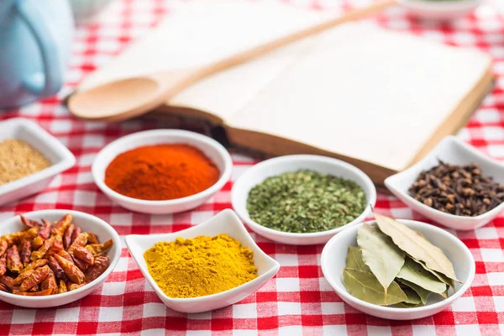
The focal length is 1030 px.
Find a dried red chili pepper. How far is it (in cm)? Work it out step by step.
Pixel: (33, 293)
Endpoints: (13, 293), (51, 292)
Size in the image = √((51 − 13)² + (293 − 292)²) = 38 px
Real size ≈ 2.4 cm
Depth = focal length × real size / size in the image = 1030 × 2.4 / 38 = 65.1 cm
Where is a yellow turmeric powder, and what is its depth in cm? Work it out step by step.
Pixel: (200, 265)
Endpoints: (148, 267), (253, 263)
Size in the image = √((253 − 148)² + (267 − 263)²) = 105 px
Real size ≈ 6.8 cm
Depth = focal length × real size / size in the image = 1030 × 6.8 / 105 = 66.7 cm
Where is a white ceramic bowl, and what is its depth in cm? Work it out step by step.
Pixel: (207, 229)
Endpoints: (131, 254), (279, 266)
Size in the image = √((279 − 131)² + (266 − 254)²) = 148 px
Real size ≈ 9.7 cm
Depth = focal length × real size / size in the image = 1030 × 9.7 / 148 = 67.5 cm
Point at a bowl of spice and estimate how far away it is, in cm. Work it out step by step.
Pixel: (202, 265)
Endpoints: (137, 263), (278, 265)
Size in the image = √((278 − 137)² + (265 − 263)²) = 141 px
Real size ≈ 9.1 cm
Depth = focal length × real size / size in the image = 1030 × 9.1 / 141 = 66.5 cm
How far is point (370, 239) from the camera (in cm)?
67.7
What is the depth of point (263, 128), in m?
0.806
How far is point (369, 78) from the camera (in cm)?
86.9
